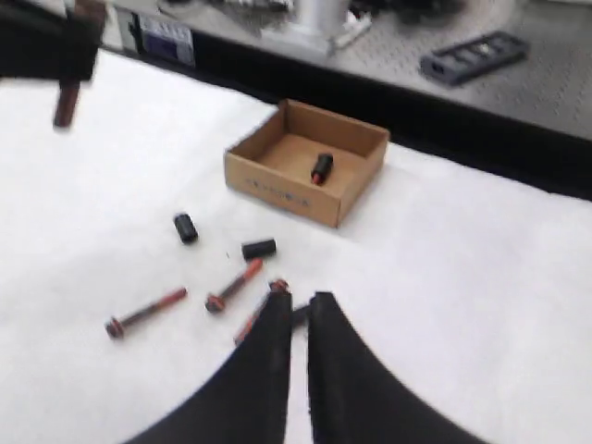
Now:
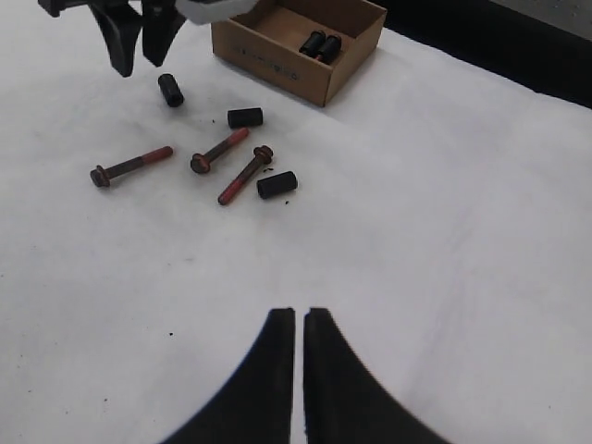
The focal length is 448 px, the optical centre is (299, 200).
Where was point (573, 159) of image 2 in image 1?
out of view
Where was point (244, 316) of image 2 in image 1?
out of view
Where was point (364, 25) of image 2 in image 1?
[371, 146]
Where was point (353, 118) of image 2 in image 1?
[368, 239]
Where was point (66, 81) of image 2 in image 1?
[85, 228]
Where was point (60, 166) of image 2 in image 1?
[75, 320]
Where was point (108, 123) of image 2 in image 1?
[124, 268]
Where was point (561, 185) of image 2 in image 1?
out of view
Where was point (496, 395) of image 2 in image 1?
out of view
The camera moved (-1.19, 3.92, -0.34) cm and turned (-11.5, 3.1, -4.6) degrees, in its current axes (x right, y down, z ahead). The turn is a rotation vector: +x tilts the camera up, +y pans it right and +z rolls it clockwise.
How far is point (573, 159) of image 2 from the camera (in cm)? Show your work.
In image 1: out of view, so can't triangulate
Depth ≈ 49.9 cm
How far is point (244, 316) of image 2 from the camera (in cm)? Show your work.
In image 1: out of view, so can't triangulate
Depth ≈ 35.0 cm
